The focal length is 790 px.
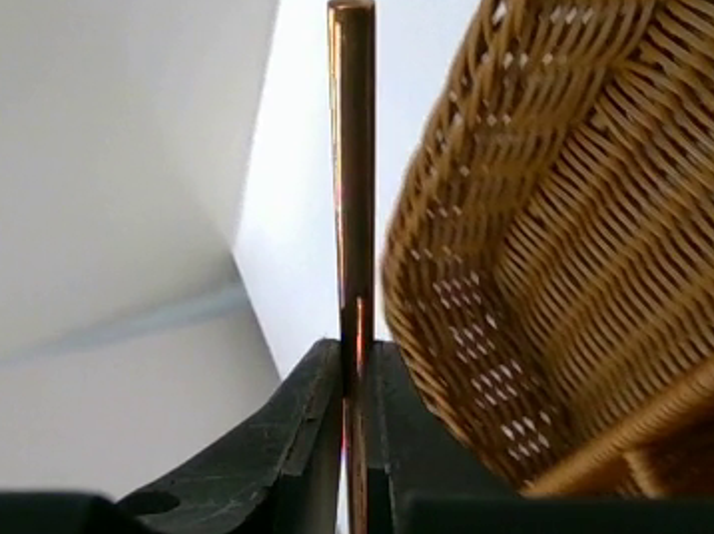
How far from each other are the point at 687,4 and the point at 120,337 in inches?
27.75

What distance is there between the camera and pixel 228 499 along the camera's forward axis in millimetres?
78

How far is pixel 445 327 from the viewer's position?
1.122 ft

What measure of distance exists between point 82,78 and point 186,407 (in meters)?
0.37

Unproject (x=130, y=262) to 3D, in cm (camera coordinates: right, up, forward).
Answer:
(-21.9, 0.5, 76.6)

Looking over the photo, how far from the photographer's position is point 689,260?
25.4 centimetres

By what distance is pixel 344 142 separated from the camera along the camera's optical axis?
0.399ft

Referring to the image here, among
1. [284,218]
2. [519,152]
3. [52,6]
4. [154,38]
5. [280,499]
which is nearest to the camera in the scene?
[280,499]

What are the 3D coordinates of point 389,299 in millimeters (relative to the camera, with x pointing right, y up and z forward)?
(15, -14, 343)

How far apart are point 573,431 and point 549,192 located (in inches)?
3.96

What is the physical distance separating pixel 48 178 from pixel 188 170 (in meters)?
0.12

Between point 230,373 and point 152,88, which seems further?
point 230,373

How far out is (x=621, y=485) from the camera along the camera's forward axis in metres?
0.24

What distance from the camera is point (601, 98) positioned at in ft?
0.89

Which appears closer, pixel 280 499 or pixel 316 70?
pixel 280 499

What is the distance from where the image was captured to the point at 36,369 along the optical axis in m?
0.79

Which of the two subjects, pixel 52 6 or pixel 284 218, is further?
pixel 284 218

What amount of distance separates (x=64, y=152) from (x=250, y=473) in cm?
57.1

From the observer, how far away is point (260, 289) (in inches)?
29.79

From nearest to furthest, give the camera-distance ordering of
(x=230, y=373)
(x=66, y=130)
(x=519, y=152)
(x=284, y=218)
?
(x=519, y=152), (x=66, y=130), (x=284, y=218), (x=230, y=373)

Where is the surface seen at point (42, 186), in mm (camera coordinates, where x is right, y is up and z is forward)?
(-249, 64, 628)

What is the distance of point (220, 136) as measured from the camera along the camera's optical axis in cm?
66.6

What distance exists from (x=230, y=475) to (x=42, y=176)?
0.59 m
